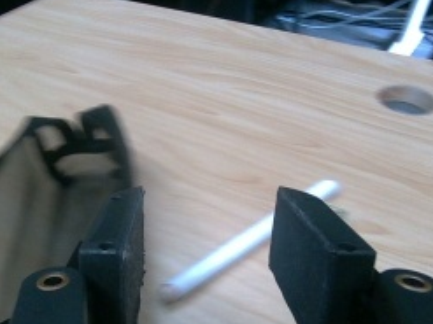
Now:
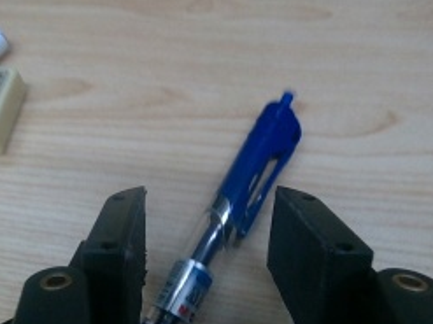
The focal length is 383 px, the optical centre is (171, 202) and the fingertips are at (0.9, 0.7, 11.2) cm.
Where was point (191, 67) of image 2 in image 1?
out of view
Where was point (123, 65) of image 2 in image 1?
[409, 224]
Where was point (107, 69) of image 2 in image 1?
[398, 224]
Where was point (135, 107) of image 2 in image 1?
[418, 255]
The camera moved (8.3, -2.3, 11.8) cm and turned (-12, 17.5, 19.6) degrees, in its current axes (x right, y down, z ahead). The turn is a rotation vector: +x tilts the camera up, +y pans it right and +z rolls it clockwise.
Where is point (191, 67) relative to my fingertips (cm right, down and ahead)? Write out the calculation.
Match in image 1: out of view, so can't triangulate
Depth by eye ≈ 15.5 cm
Right of the camera = (x − centre x) × depth ÷ focal length = (191 − 171) × 15.5 ÷ 383 = 0.8 cm
Down from the camera = (y − centre y) × depth ÷ focal length = (67 − 202) × 15.5 ÷ 383 = -5.5 cm
Offset = (right, down, depth) − fingertips = (0.8, -5.5, 15.5) − (0.9, 0.7, 11.2) = (-0.1, -6.2, 4.3) cm
If I closed now, would that point be between the fingertips? no
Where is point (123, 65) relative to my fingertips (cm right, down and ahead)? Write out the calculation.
Match in image 1: (409, 224)
Lens distortion: small
Corrected for the turn = (409, 224) rotated by (12, -17.5, -19.6) degrees = (256, 91)
Disparity in x = 256 − 123 = 133 px
Pixels from centre = 256 − 171 = 85 px
Depth = (focal length × move right − pixels from centre × move ahead) ÷ disparity = (383 × 8.3 − 85 × 11.8) ÷ 133 = (3178.9 − 1003) ÷ 133 = 2175.9 ÷ 133 = 16.4 cm
Right of the camera = (x − centre x) × depth ÷ focal length = (123 − 171) × 16.4 ÷ 383 = -2.1 cm
Down from the camera = (y − centre y) × depth ÷ focal length = (65 − 202) × 16.4 ÷ 383 = -5.9 cm
Offset = (right, down, depth) − fingertips = (-2.1, -5.9, 16.4) − (0.9, 0.7, 11.2) = (-3.0, -6.6, 5.2) cm
If I closed now, would that point be between the fingertips? no
